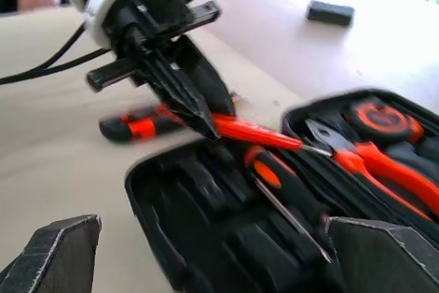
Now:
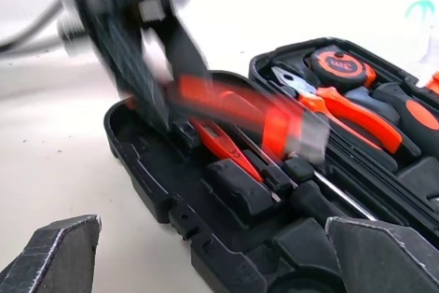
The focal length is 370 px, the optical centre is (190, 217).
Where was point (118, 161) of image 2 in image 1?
[137, 224]
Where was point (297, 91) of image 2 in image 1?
[333, 148]
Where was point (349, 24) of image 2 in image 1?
[392, 73]
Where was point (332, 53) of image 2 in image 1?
[372, 105]
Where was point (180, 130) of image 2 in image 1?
[204, 190]
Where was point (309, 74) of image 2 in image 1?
[347, 128]
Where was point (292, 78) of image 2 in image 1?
[327, 133]
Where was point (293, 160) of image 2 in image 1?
[324, 226]
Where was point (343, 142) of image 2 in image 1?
[384, 208]
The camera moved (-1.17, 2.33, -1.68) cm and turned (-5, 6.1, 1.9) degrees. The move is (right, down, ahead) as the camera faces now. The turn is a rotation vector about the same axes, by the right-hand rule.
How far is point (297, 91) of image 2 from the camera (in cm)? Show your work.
In image 1: (333, 148)
Lens distortion: small
Without the rotation = (333, 148) rotated by (5, -6.1, -1.9) degrees = (289, 113)
Disparity in y = 113 − 91 = 22 px
Pixels from centre = 113 − 217 = -104 px
Depth = (focal length × move down − pixels from centre × move ahead) ÷ disparity = (370 × 2.33 − (-104) × (-1.68)) ÷ 22 = (862.1 − 174.72) ÷ 22 = 687.38 ÷ 22 = 31.2 cm
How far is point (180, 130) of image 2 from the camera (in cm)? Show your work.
In image 1: (204, 190)
Lens distortion: small
Without the rotation = (204, 190) rotated by (5, -6.1, -1.9) degrees = (163, 157)
Disparity in y = 157 − 130 = 27 px
Pixels from centre = 157 − 217 = -60 px
Depth = (focal length × move down − pixels from centre × move ahead) ÷ disparity = (370 × 2.33 − (-60) × (-1.68)) ÷ 27 = (862.1 − 100.8) ÷ 27 = 761.3 ÷ 27 = 28.2 cm
